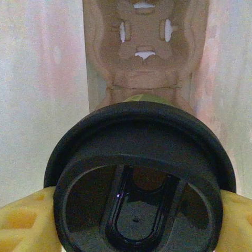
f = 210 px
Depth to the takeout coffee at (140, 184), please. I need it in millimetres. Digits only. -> 82
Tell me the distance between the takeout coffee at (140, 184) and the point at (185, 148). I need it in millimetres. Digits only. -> 23
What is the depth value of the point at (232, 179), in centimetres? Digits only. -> 8.7
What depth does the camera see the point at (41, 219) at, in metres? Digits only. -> 0.072
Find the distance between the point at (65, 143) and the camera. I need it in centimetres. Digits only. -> 8.6
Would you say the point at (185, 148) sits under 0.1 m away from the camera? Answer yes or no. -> yes
